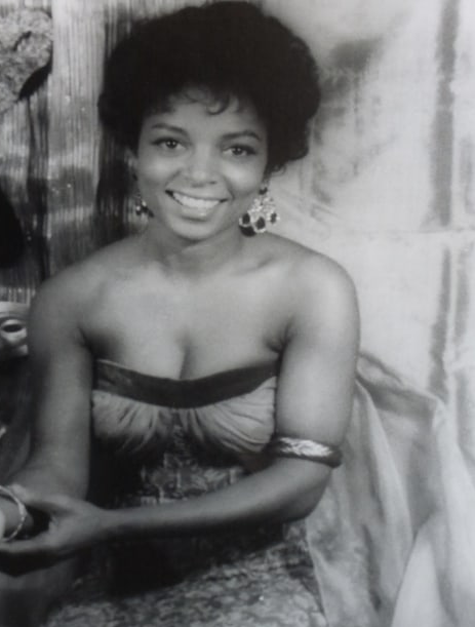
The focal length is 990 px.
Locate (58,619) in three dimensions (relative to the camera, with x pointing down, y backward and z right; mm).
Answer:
(373, -1204, -218)

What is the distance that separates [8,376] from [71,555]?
0.23 meters

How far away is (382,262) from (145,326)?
0.30 metres

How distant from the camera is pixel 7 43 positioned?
3.81 feet

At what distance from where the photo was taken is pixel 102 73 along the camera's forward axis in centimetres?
116

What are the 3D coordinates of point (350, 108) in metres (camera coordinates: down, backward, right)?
(-0.24, -1.19, 0.13)

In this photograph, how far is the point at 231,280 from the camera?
1184 millimetres

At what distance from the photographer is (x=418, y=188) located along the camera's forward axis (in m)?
1.20

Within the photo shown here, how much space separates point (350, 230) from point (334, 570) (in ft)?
1.37

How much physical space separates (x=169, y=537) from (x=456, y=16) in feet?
2.31

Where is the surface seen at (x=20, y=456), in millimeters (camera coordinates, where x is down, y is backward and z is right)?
(176, -1213, -268)

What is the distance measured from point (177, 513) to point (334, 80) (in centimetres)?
55

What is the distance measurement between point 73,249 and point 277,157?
0.27 metres

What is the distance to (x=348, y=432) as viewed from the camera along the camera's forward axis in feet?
4.00

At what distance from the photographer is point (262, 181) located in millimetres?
1174

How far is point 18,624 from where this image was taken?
121cm

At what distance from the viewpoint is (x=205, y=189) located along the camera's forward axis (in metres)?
1.15

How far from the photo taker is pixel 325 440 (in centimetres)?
120
